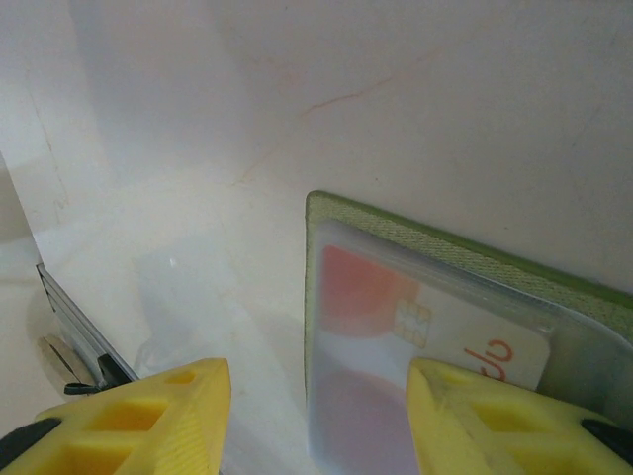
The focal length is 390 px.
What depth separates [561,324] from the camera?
0.223 feet

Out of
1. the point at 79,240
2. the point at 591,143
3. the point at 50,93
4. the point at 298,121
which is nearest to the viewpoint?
the point at 591,143

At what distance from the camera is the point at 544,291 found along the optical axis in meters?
0.07

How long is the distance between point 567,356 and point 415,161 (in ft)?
0.15

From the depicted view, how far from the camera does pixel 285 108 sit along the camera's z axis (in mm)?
103

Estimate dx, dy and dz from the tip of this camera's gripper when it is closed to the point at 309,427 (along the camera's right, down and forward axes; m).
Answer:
(-0.003, 0.033, 0.043)

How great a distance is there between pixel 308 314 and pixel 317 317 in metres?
0.01

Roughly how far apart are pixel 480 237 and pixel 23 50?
0.961 ft

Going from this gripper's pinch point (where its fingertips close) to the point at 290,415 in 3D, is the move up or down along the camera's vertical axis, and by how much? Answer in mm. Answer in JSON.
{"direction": "down", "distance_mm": 42}

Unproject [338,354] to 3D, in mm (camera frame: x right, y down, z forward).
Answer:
(7, 33, 111)

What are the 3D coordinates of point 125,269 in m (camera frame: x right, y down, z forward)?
(-0.125, 0.021, 0.255)

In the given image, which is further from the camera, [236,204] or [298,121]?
[236,204]

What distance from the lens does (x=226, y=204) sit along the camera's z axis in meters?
0.14

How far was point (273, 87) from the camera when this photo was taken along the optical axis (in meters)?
0.10

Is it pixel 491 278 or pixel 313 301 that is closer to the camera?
pixel 491 278

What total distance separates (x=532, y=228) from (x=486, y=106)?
0.02 meters

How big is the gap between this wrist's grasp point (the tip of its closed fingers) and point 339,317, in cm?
1.7

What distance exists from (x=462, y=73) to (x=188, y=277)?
0.15m

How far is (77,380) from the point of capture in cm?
48.2

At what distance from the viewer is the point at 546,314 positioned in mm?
69

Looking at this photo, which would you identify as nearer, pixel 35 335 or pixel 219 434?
pixel 219 434

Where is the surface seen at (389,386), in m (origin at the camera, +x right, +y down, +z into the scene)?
(0.019, 0.039, 0.101)

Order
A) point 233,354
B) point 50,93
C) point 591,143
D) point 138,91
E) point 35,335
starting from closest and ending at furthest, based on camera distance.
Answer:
1. point 591,143
2. point 138,91
3. point 233,354
4. point 50,93
5. point 35,335

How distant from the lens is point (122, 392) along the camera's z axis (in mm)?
73

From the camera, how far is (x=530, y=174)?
0.07 metres

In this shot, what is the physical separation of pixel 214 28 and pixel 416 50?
66 mm

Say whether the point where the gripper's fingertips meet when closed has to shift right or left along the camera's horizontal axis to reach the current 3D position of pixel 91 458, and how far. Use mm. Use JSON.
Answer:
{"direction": "left", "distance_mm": 36}
